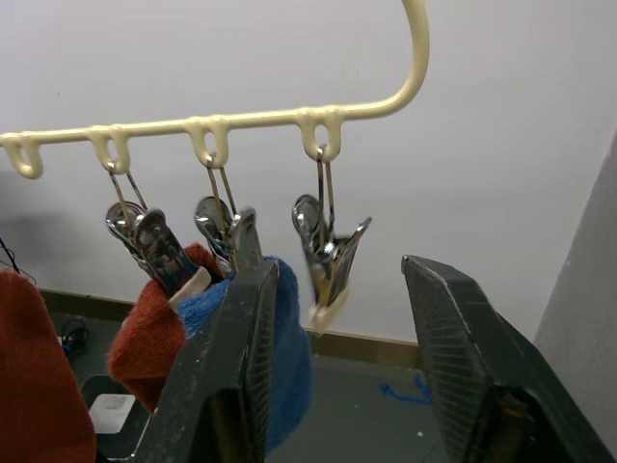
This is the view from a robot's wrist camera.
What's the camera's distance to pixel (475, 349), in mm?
65
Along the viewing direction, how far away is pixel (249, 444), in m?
0.066
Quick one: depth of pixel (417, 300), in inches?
3.8
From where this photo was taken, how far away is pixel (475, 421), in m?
0.065
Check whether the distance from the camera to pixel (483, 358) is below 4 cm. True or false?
false
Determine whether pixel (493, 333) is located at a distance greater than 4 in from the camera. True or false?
false
